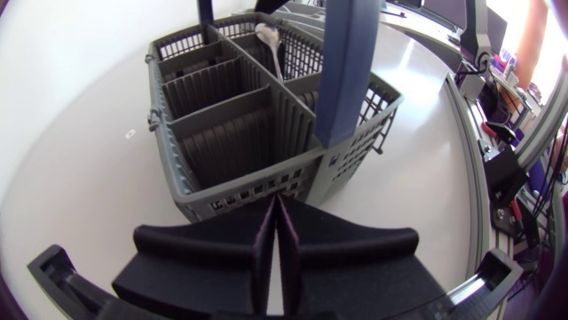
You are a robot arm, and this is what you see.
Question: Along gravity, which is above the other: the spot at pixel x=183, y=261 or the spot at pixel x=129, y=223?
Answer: The spot at pixel x=183, y=261.

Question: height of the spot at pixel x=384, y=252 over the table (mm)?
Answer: 140 mm.

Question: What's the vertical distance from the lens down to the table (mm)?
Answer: 185 mm.

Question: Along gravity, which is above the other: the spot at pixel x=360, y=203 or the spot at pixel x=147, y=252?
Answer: The spot at pixel x=147, y=252.

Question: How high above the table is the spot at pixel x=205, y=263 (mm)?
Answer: 138 mm.

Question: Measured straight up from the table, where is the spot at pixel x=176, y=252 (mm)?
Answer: 141 mm.

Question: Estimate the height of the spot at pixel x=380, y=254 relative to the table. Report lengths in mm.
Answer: 140 mm.

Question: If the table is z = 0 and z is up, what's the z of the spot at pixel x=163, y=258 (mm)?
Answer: 138 mm.

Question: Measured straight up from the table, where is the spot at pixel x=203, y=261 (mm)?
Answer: 138 mm.

